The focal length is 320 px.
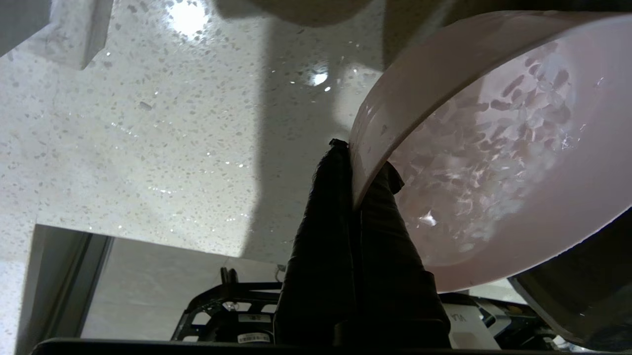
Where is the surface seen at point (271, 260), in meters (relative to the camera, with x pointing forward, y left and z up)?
(0.376, 0.053, -0.094)

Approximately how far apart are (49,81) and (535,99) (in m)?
0.266

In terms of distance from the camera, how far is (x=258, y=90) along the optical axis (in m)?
0.234

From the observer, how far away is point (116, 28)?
18.3 cm

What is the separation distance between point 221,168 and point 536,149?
222 millimetres

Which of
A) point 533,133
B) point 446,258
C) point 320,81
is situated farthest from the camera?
point 320,81

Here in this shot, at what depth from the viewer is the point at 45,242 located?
11.28 inches

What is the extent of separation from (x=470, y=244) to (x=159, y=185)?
23.8 centimetres

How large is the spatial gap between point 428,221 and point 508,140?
5.5 cm

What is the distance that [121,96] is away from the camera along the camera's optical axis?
211 millimetres

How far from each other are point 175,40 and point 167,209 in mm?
153

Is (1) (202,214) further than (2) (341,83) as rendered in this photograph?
Yes

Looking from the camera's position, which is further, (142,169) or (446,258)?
(142,169)

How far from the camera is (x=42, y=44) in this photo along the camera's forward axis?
0.490 feet

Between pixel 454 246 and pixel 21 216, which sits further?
pixel 21 216

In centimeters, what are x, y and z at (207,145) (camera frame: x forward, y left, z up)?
(25.5, 8.6, 2.8)

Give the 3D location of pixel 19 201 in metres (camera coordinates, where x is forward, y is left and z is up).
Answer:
(0.247, 0.230, -0.017)

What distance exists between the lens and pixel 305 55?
0.227m

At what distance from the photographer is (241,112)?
0.796 feet

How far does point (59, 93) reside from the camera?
7.90 inches

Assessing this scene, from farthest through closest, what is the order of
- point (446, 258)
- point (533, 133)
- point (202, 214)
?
point (202, 214)
point (446, 258)
point (533, 133)

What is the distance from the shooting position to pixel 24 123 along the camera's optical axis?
20.7 centimetres
